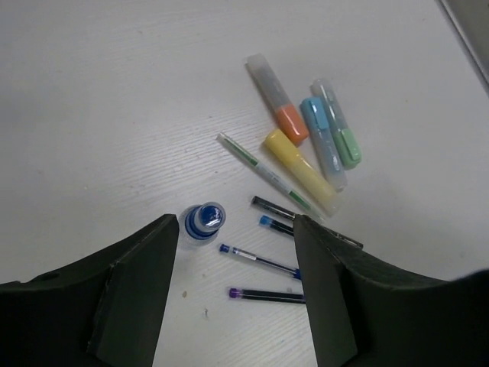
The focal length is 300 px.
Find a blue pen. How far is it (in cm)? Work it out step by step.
Location: (311, 106)
Edges: (309, 98), (339, 190)
Size in pixels = sqrt((339 - 309)**2 + (190 - 98)**2) = 97 px
Actual size ~ 11.6 cm
Depth = focal length * actual size / size in pixels = 300 * 11.6 / 97 = 35.9 cm
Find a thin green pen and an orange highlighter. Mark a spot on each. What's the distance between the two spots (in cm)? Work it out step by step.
Thin green pen: at (230, 144), depth ~ 32.8 cm
Orange highlighter: at (291, 122), depth ~ 34.3 cm
Difference in the image plane ~ 7.5 cm
Depth difference = 34.3 - 32.8 = 1.5 cm
Total distance = sqrt(difference in the image plane**2 + depth difference**2) = sqrt(7.5**2 + 1.5**2) = 7.6 cm
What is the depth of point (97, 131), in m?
0.292
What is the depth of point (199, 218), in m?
0.177
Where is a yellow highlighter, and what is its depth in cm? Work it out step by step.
Location: (277, 141)
Edges: (269, 133), (337, 209)
Size in pixels = sqrt((337 - 269)**2 + (209 - 133)**2) = 102 px
Actual size ~ 11.7 cm
Depth = focal length * actual size / size in pixels = 300 * 11.7 / 102 = 34.4 cm
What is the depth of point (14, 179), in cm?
26.1
